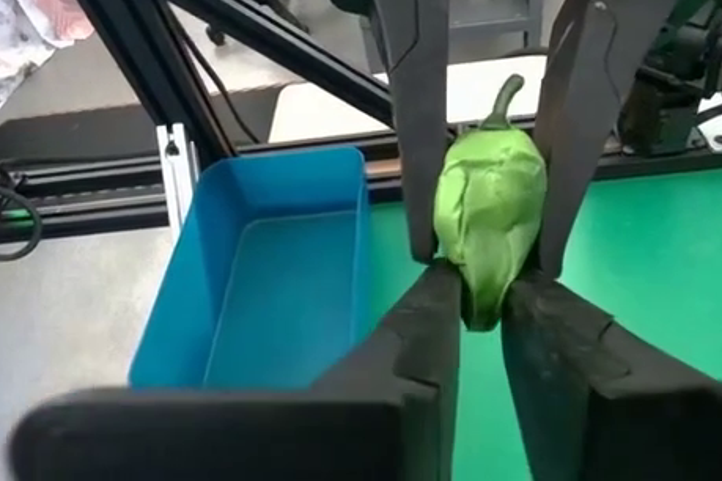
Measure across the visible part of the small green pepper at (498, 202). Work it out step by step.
Physical size: about 2.1 cm
Edge pixels: (436, 194), (542, 209)
Apparent size = sqrt((542 - 436)^2 + (209 - 194)^2) = 107 px
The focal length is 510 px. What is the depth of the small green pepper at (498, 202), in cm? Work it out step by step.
Distance from the camera = focal length * physical size / apparent size = 510 * 2.1 / 107 = 10.0 cm
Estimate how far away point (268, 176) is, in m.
0.397
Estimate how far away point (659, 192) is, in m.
0.409
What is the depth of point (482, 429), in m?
0.306
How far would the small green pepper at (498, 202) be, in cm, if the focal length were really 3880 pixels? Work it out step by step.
Distance from the camera = focal length * physical size / apparent size = 3880 * 2.1 / 107 = 76.1 cm
